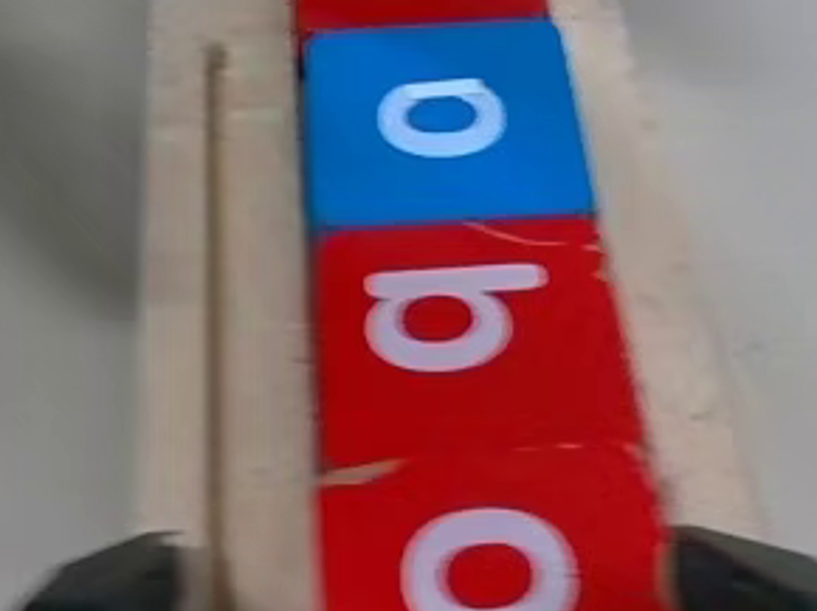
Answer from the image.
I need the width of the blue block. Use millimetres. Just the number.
31
